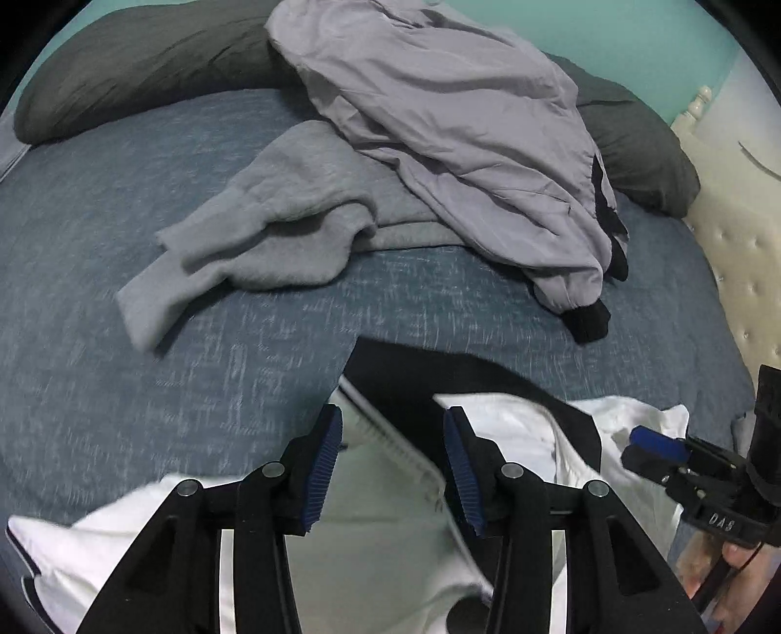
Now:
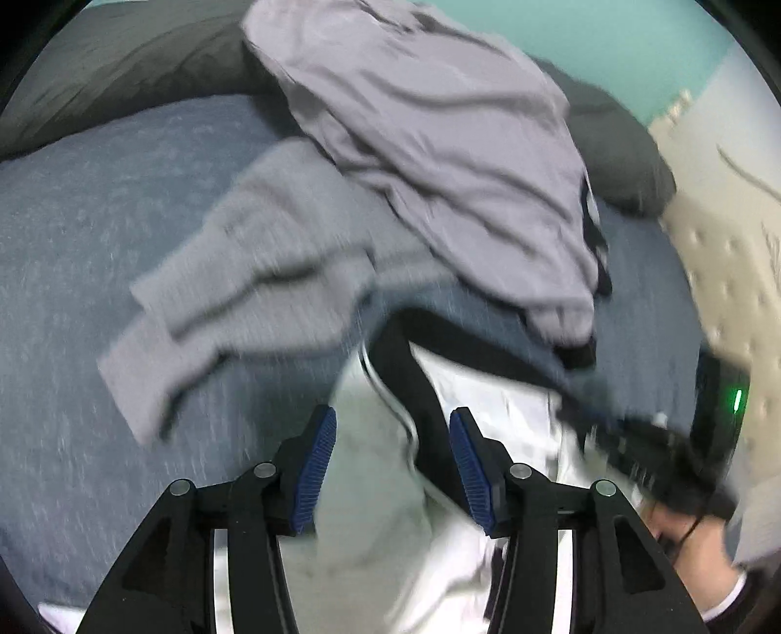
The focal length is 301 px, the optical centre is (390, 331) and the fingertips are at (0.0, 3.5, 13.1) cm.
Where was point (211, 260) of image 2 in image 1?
[228, 211]
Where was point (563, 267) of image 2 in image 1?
[571, 235]
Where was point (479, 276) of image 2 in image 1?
[483, 240]
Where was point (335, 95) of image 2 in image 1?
[346, 80]
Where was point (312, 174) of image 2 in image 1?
[324, 145]
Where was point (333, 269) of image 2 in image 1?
[335, 217]
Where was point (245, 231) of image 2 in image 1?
[260, 188]
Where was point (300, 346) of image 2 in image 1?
[297, 278]
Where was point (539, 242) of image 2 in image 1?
[546, 212]
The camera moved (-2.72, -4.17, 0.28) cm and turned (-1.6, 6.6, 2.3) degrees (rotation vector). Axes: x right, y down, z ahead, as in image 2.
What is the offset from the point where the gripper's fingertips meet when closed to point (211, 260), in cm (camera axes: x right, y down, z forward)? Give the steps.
Same point in image 1: (228, 211)
Lens distortion: too large to triangulate
Depth ≈ 15.7 cm
Right of the camera ≈ -10.9 cm
Down from the camera ≈ -4.4 cm
Offset = (right, down, depth) − fingertips = (-10.9, -4.4, 15.7) − (0.0, 3.5, 13.1) = (-10.9, -7.9, 2.6) cm
Would closing now pinch that exact spot? no
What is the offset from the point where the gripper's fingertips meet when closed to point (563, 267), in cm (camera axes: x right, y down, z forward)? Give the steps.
Same point in image 1: (571, 235)
Lens distortion: too large to triangulate
Depth ≈ 26.5 cm
Right of the camera ≈ 17.6 cm
Down from the camera ≈ -6.6 cm
Offset = (right, down, depth) − fingertips = (17.6, -6.6, 26.5) − (0.0, 3.5, 13.1) = (17.6, -10.1, 13.4) cm
Would closing now pinch that exact spot? no
